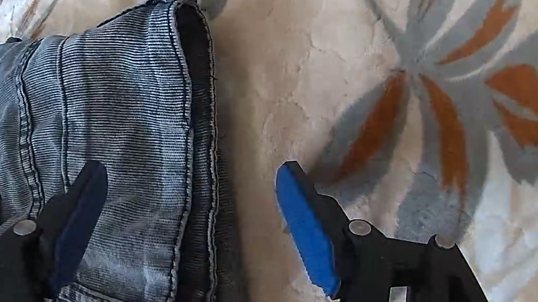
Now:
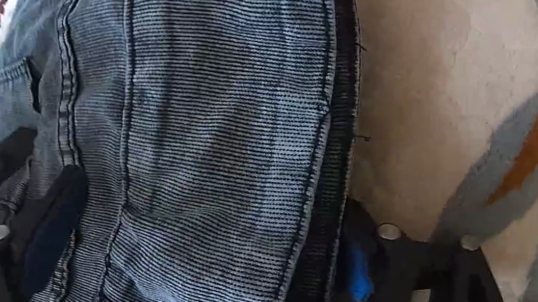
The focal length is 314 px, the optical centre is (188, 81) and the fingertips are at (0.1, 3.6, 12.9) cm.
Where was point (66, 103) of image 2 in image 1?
[24, 138]
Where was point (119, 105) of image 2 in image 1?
[59, 134]
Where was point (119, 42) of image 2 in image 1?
[56, 91]
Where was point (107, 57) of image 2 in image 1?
[50, 102]
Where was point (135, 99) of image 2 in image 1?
[69, 128]
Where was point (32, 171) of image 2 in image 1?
[3, 192]
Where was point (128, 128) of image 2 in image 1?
[66, 149]
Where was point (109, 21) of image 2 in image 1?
[48, 77]
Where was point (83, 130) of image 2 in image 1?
[39, 155]
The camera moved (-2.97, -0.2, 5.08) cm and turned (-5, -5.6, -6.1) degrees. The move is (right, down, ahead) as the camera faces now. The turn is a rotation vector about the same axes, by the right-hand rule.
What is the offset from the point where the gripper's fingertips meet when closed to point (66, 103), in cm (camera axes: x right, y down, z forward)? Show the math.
Same point in image 1: (24, 138)
Lens distortion: too large to triangulate
Depth by eye ≈ 13.1 cm
Right of the camera ≈ -5.4 cm
Down from the camera ≈ 1.0 cm
Offset = (right, down, depth) − fingertips = (-5.4, 1.0, 13.1) − (0.1, 3.6, 12.9) = (-5.5, -2.6, 0.2) cm
Between the fingers? no
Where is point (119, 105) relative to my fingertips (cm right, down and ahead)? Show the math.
Same point in image 1: (59, 134)
Lens distortion: too large to triangulate
Depth by eye ≈ 11.5 cm
Right of the camera = (x − centre x) × depth ÷ focal length = (119 − 188) × 11.5 ÷ 314 = -2.5 cm
Down from the camera = (y − centre y) × depth ÷ focal length = (105 − 81) × 11.5 ÷ 314 = 0.9 cm
Offset = (right, down, depth) − fingertips = (-2.5, 0.9, 11.5) − (0.1, 3.6, 12.9) = (-2.6, -2.7, -1.4) cm
Between the fingers? no
